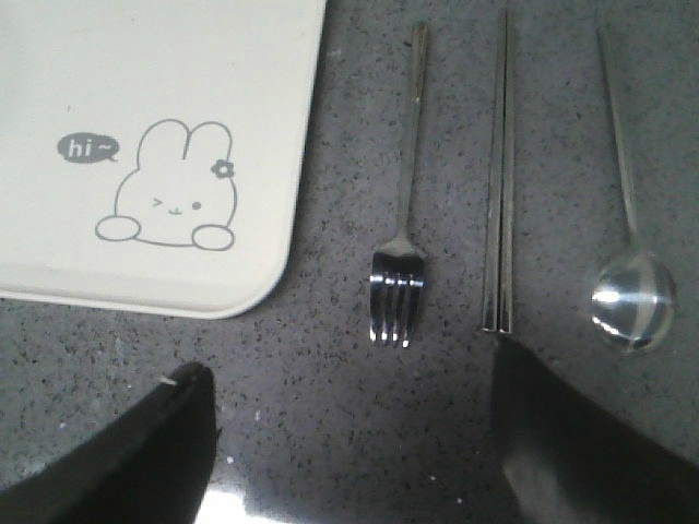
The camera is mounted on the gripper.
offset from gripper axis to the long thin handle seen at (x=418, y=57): Right: 3.5 centimeters, up: 6.6 centimeters.
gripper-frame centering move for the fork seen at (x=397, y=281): Right: 2.0 centimeters, down: 3.1 centimeters.
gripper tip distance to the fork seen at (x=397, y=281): 13.6 centimeters.
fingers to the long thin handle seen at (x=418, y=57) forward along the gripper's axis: 21.8 centimeters.
